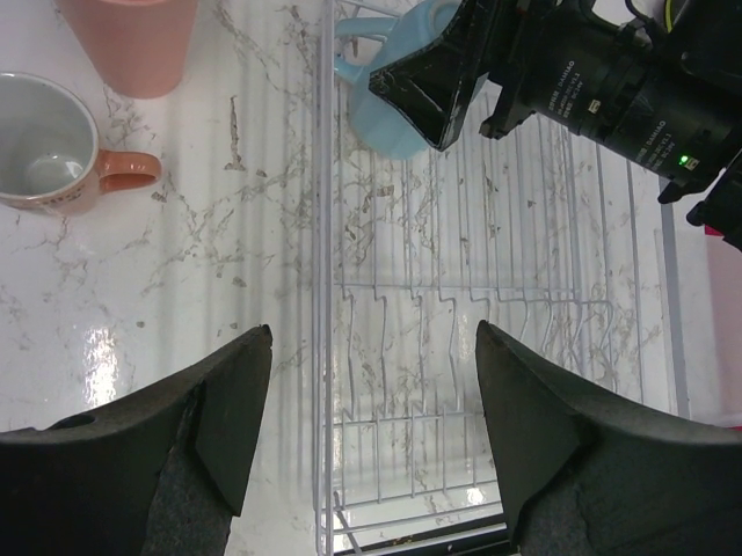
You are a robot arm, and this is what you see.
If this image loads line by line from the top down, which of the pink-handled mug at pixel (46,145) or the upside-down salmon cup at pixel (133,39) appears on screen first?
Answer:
the upside-down salmon cup
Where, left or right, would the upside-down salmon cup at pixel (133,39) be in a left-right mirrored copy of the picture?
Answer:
right
